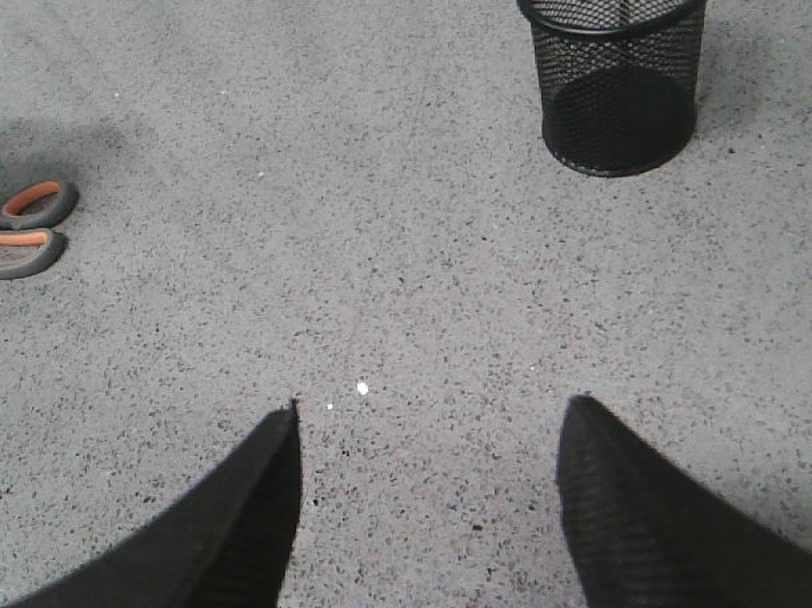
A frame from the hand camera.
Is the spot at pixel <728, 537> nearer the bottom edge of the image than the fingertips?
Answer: yes
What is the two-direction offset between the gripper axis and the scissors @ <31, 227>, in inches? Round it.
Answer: left 10 in and down 2 in
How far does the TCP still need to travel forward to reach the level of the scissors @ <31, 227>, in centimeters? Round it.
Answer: 32 cm
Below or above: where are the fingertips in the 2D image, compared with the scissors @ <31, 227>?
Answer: below
